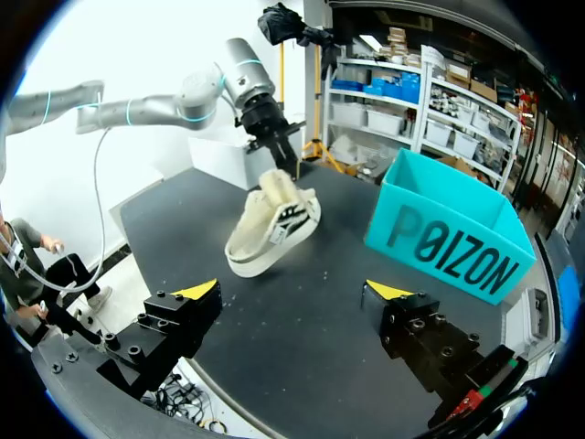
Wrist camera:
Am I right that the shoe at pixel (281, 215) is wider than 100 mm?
Yes.

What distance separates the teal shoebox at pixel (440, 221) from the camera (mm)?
264 mm.

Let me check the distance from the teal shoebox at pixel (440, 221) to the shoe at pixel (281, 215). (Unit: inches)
11.2 in.

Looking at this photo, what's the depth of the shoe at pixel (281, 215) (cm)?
34.0 cm.

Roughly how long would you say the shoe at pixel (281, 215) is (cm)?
19.6 cm.

